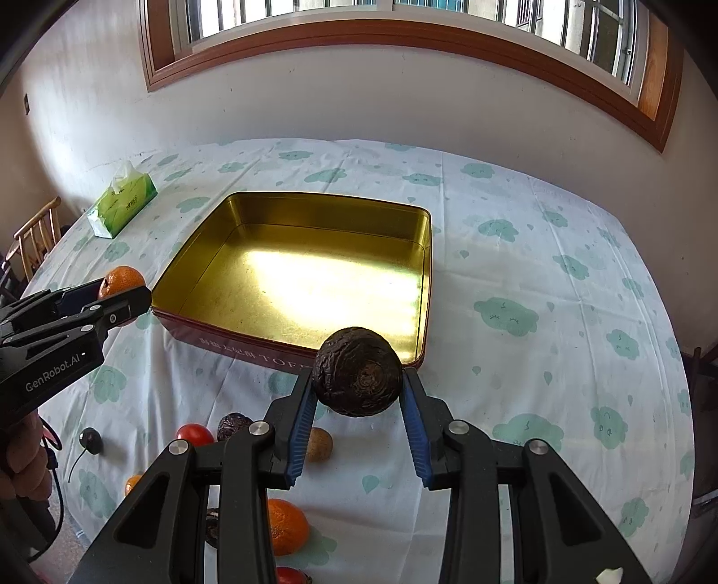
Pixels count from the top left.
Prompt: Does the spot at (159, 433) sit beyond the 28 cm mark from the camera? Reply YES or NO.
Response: NO

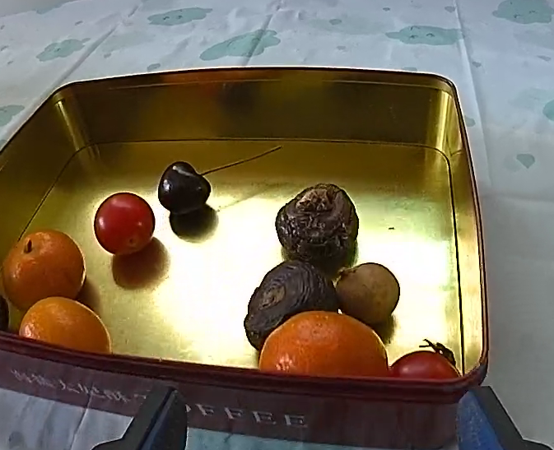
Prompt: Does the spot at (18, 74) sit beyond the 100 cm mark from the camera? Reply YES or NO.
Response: NO

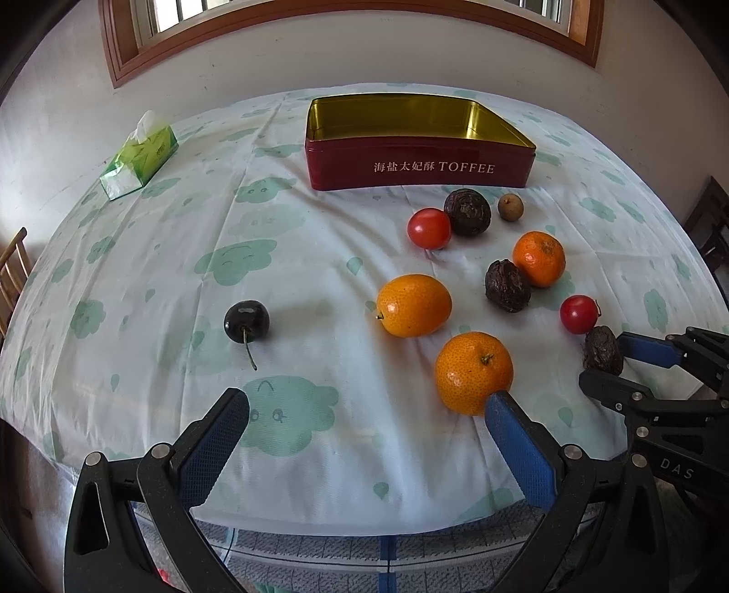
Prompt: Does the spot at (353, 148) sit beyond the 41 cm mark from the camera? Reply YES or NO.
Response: NO

